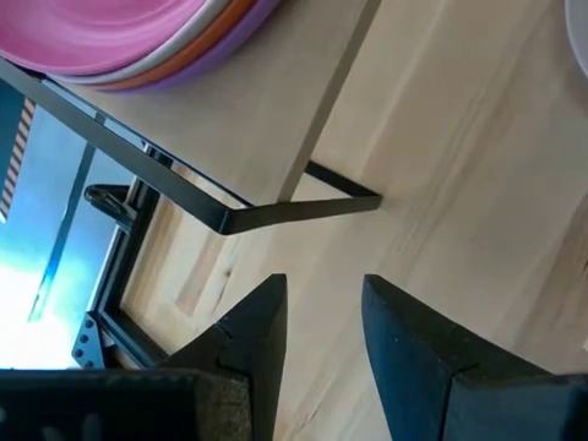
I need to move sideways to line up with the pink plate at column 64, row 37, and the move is 109 millimeters left.
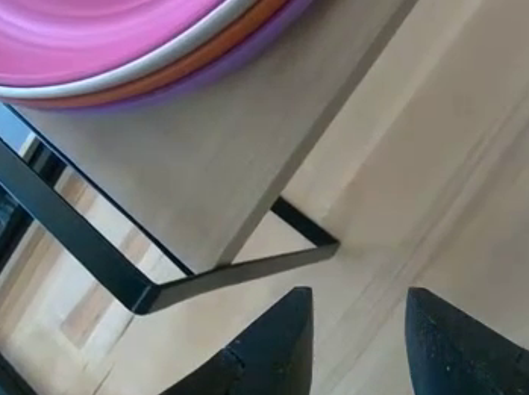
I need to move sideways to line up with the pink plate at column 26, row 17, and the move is 96 millimeters left.
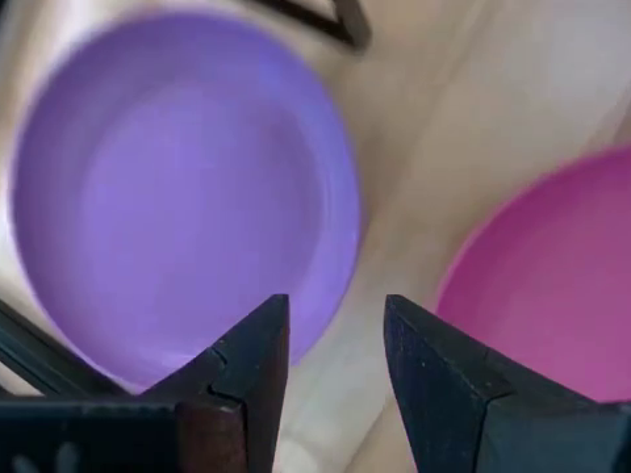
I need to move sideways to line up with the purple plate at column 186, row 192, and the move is 75 millimeters left.
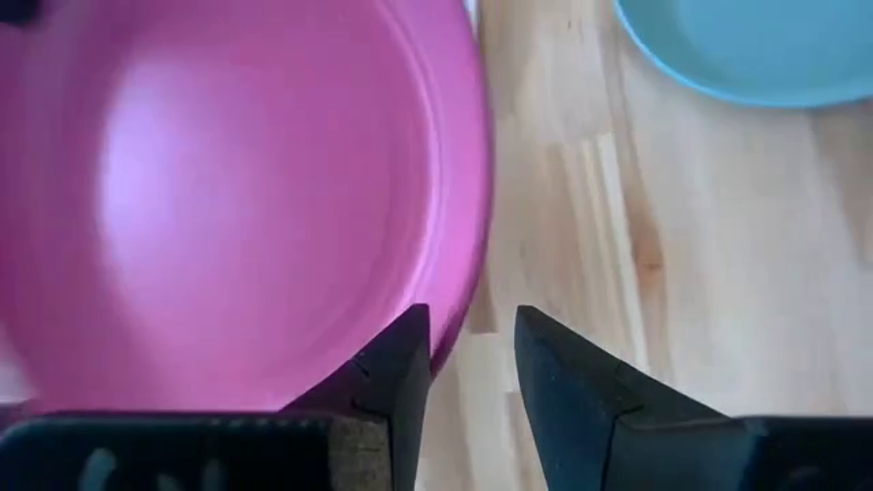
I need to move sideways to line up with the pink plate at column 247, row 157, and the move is 73 millimeters left.
